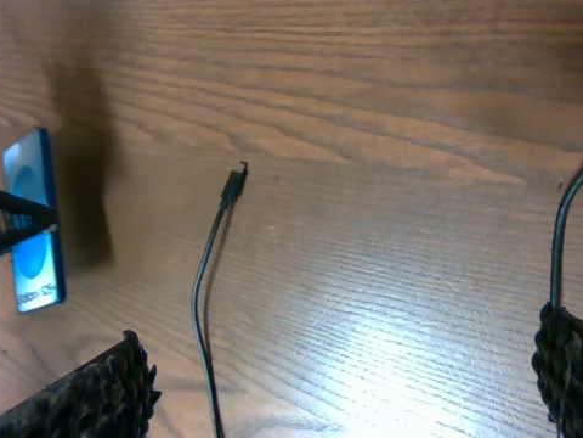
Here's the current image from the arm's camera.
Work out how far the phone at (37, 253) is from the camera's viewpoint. Approximately 330 millimeters.
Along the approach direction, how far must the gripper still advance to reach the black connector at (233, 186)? Approximately 205 millimeters.
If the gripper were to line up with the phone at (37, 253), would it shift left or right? Left.
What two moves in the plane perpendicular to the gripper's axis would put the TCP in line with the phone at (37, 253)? Left: 248 millimeters, down: 94 millimeters.
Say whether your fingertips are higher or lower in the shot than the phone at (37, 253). Lower.
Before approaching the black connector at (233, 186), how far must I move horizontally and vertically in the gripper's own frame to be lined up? Left: 73 millimeters, down: 31 millimeters.
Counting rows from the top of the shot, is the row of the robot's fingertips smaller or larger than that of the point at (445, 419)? Smaller.
